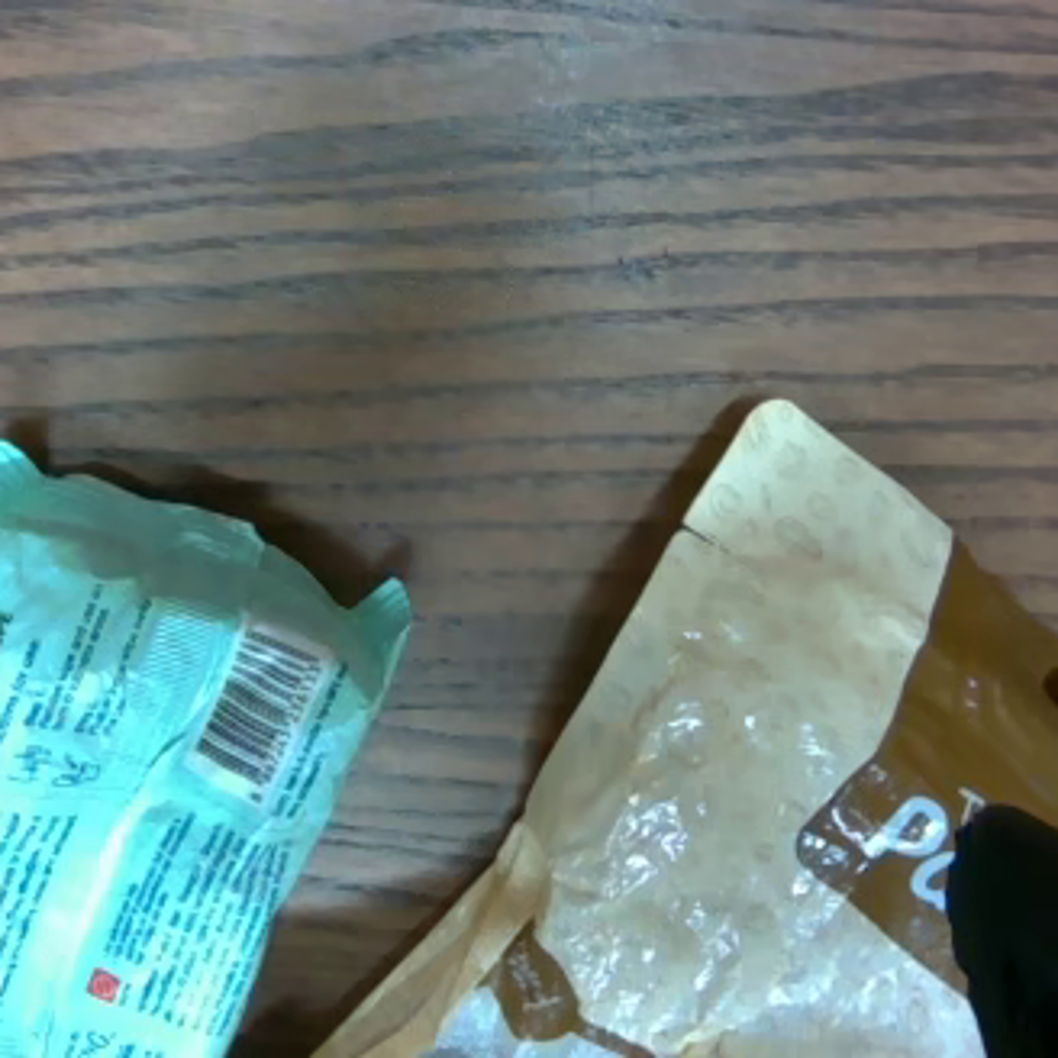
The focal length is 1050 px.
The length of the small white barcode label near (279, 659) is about 1.1 in.
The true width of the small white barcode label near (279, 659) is 0.5 in.
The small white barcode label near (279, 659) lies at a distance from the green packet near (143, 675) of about 0.8 in.
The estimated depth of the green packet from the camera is 6.5 in.
